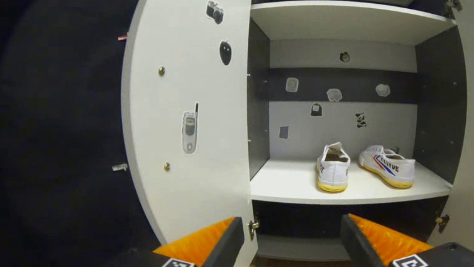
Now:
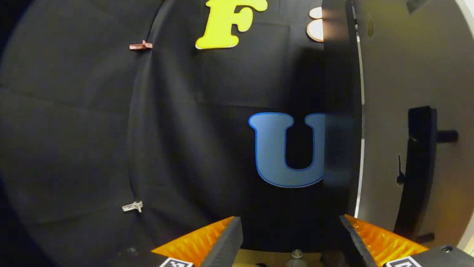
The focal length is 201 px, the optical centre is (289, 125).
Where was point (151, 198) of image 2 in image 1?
hidden
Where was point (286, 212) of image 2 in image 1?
hidden
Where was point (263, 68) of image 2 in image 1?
hidden
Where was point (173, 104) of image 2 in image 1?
hidden
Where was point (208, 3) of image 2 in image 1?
out of view
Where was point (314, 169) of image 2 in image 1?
hidden
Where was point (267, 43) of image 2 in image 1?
hidden
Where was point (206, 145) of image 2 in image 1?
hidden
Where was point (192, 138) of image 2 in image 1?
hidden
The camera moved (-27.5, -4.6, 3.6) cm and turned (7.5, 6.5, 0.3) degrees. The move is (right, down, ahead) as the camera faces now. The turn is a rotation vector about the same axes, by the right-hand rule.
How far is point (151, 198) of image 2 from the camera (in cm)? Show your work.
Match in image 1: hidden, so can't triangulate
Depth ≈ 61.2 cm
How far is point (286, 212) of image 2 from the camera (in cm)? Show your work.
Match in image 1: hidden, so can't triangulate
Depth ≈ 69.1 cm
